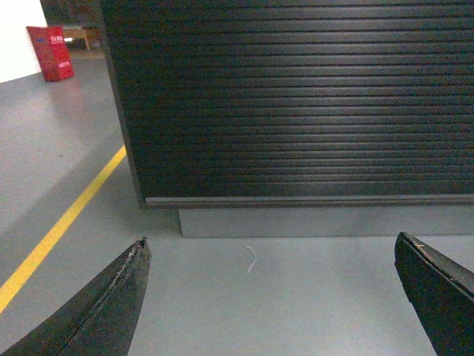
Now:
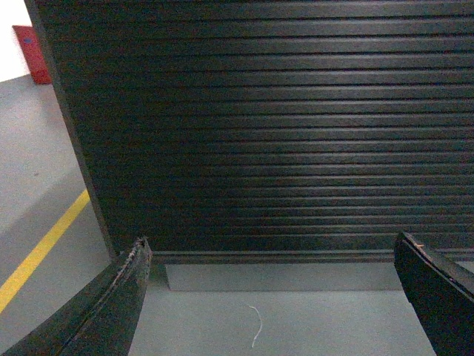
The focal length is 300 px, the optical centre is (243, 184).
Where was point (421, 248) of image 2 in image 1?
on the gripper
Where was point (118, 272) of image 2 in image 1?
on the gripper
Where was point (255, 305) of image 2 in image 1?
[253, 246]
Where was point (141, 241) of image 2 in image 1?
on the gripper
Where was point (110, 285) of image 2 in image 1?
on the gripper
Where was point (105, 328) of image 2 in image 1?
on the gripper
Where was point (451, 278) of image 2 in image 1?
on the gripper
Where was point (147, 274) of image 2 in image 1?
on the gripper
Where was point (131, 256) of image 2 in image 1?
on the gripper
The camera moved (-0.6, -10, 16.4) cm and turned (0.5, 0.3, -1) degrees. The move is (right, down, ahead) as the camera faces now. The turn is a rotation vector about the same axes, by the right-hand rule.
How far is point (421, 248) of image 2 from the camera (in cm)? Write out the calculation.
Match in image 1: it moves with the camera, so can't triangulate
Estimated depth ≈ 8.7 cm
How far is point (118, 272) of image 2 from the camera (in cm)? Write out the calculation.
Match in image 1: it moves with the camera, so can't triangulate
Estimated depth ≈ 8.1 cm
